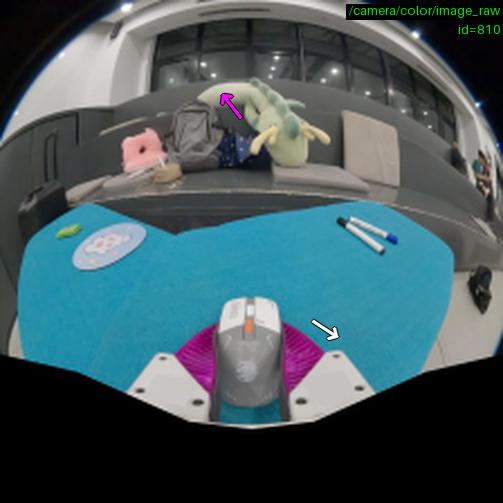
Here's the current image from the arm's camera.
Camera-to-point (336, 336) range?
Looks like 20.0 cm.
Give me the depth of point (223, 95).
It's 93.8 cm away.
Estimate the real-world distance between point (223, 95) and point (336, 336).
Just about 133.8 cm.
